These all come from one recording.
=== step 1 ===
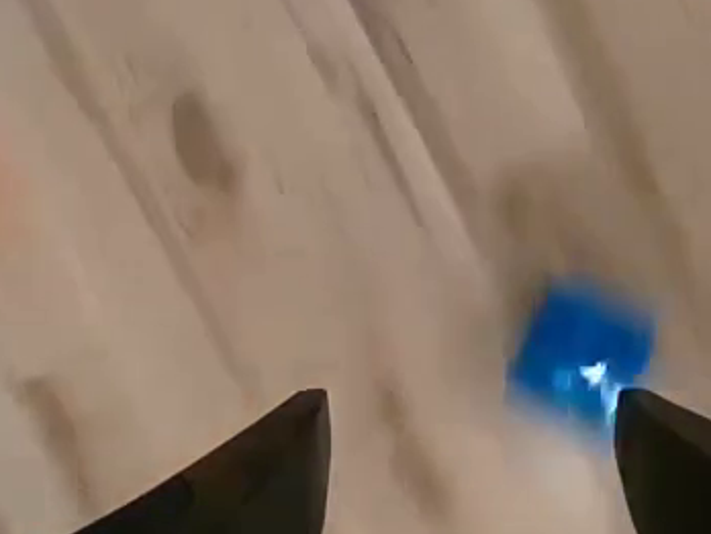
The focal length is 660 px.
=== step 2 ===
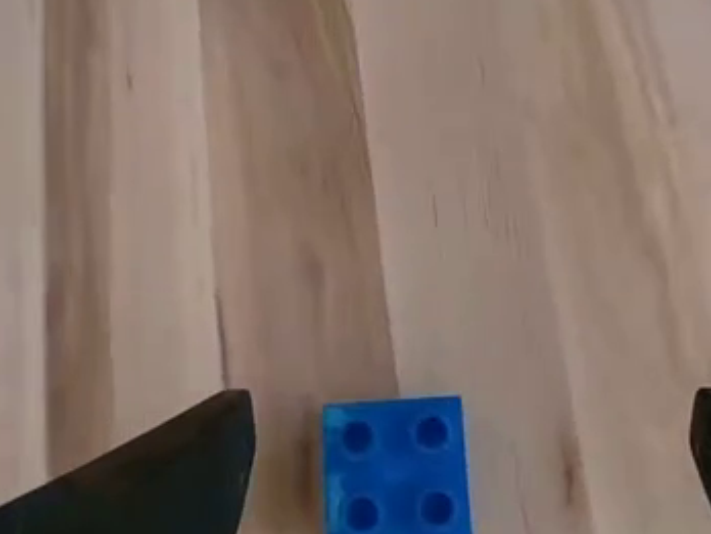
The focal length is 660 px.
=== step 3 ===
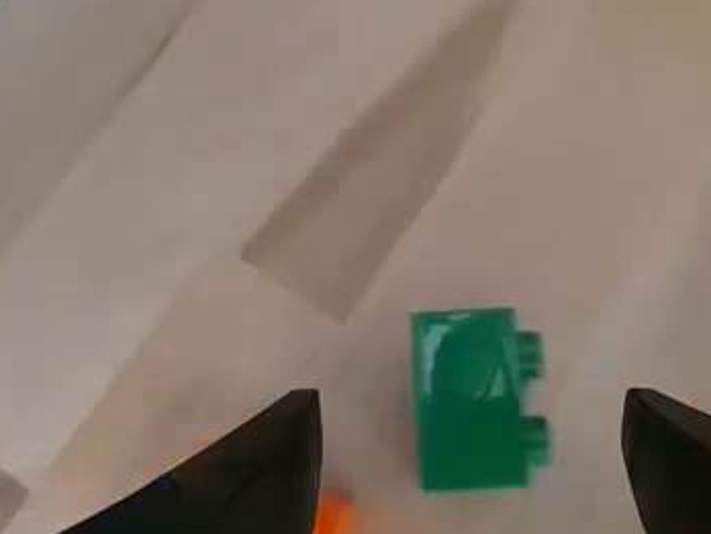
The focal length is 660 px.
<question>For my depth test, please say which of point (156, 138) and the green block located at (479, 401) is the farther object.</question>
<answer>point (156, 138)</answer>
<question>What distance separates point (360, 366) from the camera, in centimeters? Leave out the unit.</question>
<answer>15.2</answer>
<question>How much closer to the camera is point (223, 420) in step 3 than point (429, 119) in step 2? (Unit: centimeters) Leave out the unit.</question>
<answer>3.5</answer>
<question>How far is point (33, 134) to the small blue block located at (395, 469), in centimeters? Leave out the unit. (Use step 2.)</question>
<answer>13.5</answer>
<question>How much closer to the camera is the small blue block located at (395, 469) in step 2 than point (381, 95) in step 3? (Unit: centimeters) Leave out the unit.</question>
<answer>3.4</answer>
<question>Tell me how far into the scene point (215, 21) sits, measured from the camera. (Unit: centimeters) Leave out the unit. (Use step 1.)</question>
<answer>21.9</answer>
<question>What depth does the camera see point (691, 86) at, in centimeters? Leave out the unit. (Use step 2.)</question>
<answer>18.6</answer>
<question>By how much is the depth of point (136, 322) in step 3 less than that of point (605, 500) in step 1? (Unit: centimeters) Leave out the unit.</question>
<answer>3.1</answer>
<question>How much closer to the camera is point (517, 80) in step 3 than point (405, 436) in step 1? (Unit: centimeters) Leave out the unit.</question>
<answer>4.1</answer>
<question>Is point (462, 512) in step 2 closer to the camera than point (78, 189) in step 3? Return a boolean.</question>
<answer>True</answer>
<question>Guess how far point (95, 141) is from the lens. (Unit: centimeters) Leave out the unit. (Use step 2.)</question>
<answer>19.1</answer>
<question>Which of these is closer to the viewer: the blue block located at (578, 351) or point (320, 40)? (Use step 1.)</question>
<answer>blue block located at (578, 351)</answer>
